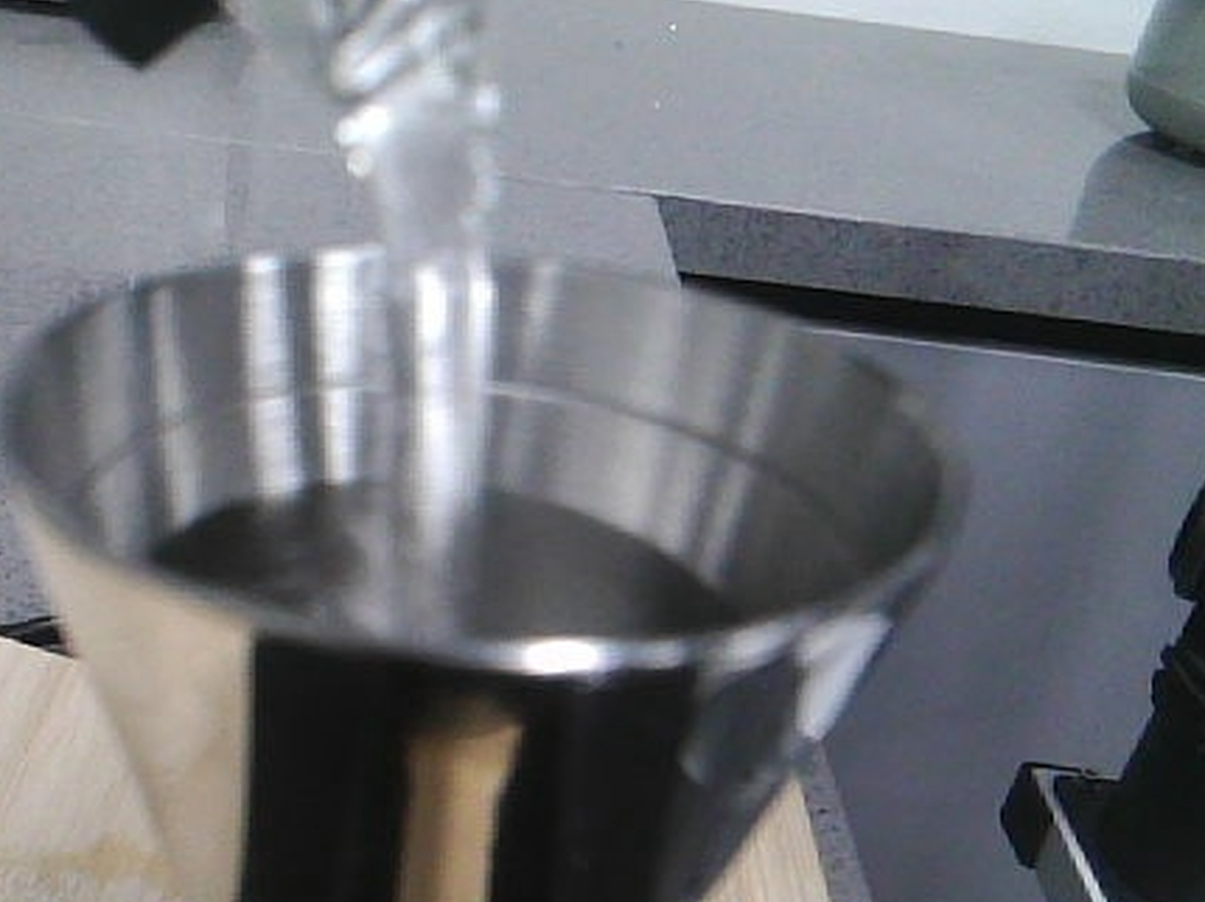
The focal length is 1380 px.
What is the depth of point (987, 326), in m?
0.76
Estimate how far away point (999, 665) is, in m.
0.86
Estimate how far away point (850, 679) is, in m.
0.06
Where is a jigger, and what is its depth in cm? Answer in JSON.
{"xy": [438, 824], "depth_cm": 5.6}
